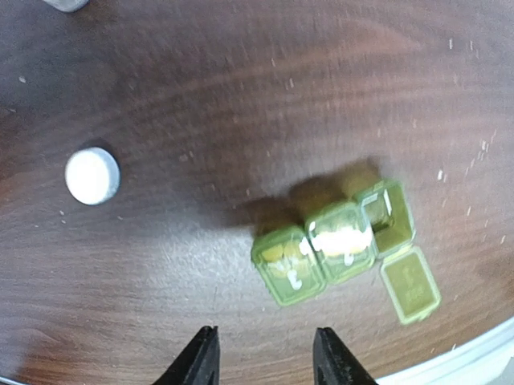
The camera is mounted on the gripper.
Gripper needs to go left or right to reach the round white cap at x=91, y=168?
left

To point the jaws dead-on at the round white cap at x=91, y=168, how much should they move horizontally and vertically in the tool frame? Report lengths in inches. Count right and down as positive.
-3.7, -2.0

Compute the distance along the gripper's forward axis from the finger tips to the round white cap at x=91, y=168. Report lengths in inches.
2.2

